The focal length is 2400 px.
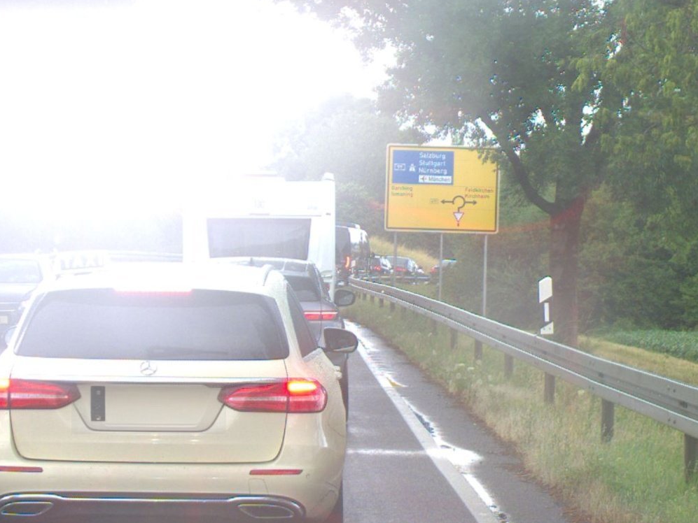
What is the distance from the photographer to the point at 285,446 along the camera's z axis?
35.5 ft

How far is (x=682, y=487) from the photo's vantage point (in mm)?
15304

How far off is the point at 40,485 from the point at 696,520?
13.0 ft

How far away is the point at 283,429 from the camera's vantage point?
35.6ft

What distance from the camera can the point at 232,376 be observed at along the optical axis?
10.8 m

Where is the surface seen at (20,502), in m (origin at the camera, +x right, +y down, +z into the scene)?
(-1.48, 1.08, 10.75)

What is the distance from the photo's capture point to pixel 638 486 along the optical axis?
14714mm

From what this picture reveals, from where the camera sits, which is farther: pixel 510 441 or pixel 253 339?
pixel 510 441

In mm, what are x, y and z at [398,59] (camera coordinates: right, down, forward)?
(893, -3682, 43929)

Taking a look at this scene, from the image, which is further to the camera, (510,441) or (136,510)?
(510,441)

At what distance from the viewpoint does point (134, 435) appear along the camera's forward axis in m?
10.8

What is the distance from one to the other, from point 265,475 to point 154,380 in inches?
25.9

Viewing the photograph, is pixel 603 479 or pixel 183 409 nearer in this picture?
pixel 183 409

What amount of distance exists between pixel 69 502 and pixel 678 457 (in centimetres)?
759

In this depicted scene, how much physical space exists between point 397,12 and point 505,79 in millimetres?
2329

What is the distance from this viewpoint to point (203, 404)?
1083 cm

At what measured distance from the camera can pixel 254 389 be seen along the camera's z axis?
10840mm

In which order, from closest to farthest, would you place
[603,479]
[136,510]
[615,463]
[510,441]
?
[136,510] → [603,479] → [615,463] → [510,441]

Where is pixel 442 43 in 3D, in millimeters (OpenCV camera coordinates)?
(1714, -3997, 44166)

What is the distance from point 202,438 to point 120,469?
396 mm

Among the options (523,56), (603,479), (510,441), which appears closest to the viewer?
(603,479)

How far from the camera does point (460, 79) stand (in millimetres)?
43415

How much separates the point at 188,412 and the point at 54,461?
65 cm
